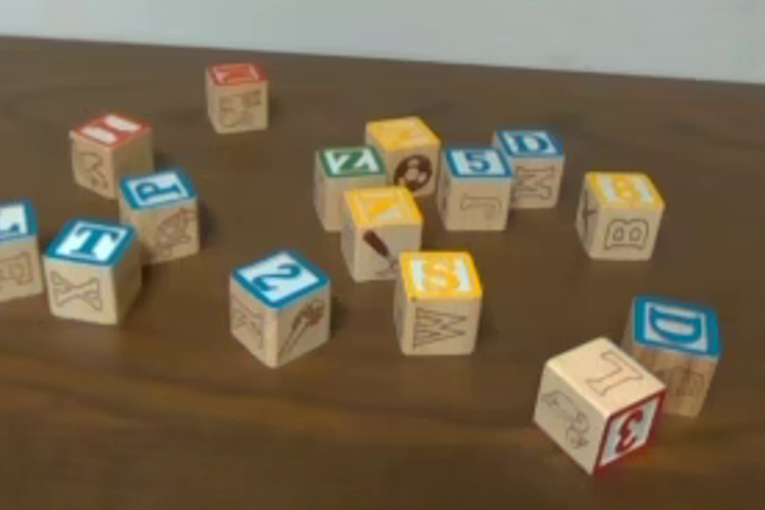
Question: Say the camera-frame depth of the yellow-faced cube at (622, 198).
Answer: 40.7 centimetres

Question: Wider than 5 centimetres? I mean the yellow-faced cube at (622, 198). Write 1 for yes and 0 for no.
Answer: 0

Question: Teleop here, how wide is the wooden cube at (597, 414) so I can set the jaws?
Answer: 4.6 centimetres

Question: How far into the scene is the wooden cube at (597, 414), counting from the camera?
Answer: 30.1 centimetres

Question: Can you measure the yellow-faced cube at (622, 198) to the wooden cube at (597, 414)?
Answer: 13.6 centimetres

